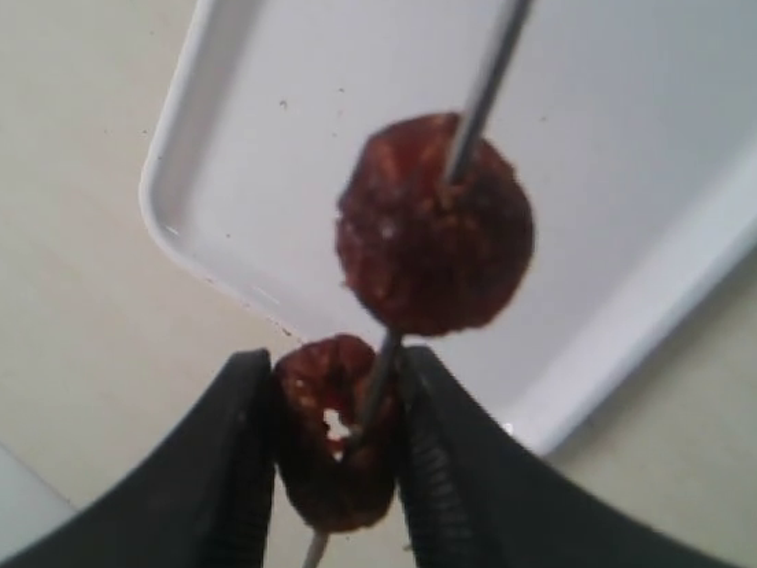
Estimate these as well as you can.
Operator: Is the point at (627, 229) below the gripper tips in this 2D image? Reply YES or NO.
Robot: NO
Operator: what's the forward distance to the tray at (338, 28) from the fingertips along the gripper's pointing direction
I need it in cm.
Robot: 14.0 centimeters
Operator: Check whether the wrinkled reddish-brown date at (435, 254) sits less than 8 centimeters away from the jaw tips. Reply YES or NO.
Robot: YES
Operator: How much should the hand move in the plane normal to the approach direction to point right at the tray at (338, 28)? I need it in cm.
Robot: 0.4 centimeters to the right, 5.1 centimeters up
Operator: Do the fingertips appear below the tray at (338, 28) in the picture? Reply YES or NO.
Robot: YES
